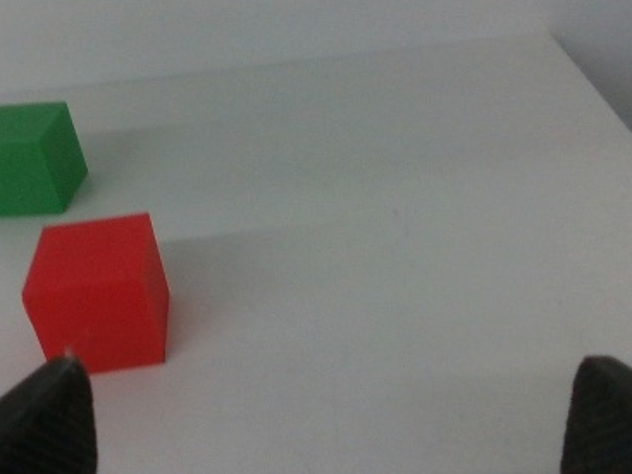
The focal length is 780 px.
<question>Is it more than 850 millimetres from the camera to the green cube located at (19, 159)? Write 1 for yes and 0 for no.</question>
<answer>0</answer>
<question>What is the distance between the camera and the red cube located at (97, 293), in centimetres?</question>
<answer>Somewhere near 31.8 centimetres.</answer>
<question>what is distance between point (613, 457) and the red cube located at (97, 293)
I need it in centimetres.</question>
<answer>It comes to 24.9 centimetres.</answer>
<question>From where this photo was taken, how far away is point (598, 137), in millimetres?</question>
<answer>489 millimetres, roughly.</answer>
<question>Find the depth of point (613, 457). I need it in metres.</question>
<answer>Somewhere near 0.105 metres.</answer>
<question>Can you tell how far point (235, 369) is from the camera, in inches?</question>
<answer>Roughly 13.3 inches.</answer>
